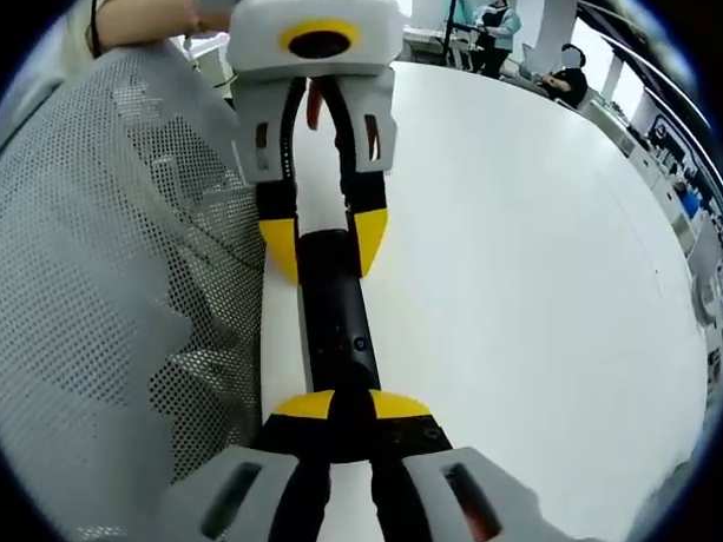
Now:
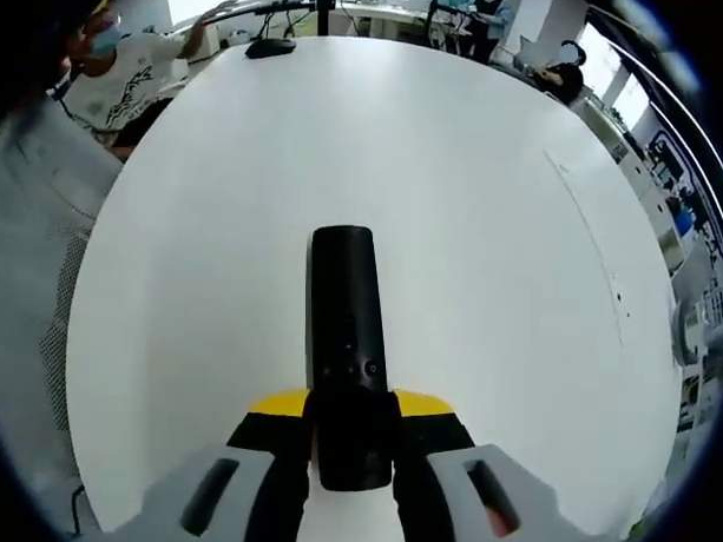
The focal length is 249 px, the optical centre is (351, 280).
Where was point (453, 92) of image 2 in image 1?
[533, 126]
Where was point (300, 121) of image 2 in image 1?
[471, 147]
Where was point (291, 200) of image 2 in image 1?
[512, 209]
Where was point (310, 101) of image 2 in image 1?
[462, 130]
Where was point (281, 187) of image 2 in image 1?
[500, 199]
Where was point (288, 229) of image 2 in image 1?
[522, 229]
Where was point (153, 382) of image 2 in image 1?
[472, 357]
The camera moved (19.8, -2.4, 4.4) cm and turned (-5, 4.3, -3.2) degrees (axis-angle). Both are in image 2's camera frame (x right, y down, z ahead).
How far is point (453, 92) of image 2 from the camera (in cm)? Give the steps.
Match in image 1: (533, 126)
Lens distortion: too large to triangulate
Depth ≈ 28.0 cm
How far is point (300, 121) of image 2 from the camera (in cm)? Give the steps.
Match in image 1: (471, 147)
Lens distortion: too large to triangulate
Depth ≈ 21.3 cm
